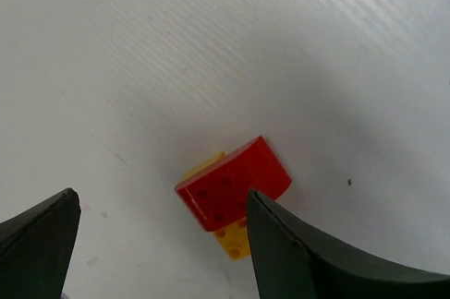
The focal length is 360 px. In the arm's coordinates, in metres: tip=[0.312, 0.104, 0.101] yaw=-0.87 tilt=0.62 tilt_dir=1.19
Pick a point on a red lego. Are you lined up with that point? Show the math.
Red lego: pixel (215, 193)
Where the gripper would land, going straight down: (213, 137)
Error right in the image: about 0.011 m
Error up in the image: about -0.021 m
Image right, in the arm's axes = (cos(yaw), sin(yaw)) = (cos(-0.87), sin(-0.87)) = (0.645, -0.764)
Image up, in the arm's axes = (-sin(yaw), cos(yaw)) = (0.764, 0.645)
Move = error right * image right + error up * image up = 0.011 * (0.645, -0.764) + (-0.021) * (0.764, 0.645) = (-0.009, -0.022) m
Goal = tip + move = (0.312, 0.104) + (-0.009, -0.022) = (0.303, 0.082) m
Distance to move = sqrt((-0.009)^2 + (-0.022)^2) = 0.024 m
Lined up (within 0.02 m)? 0.024 >= 0.02, so no
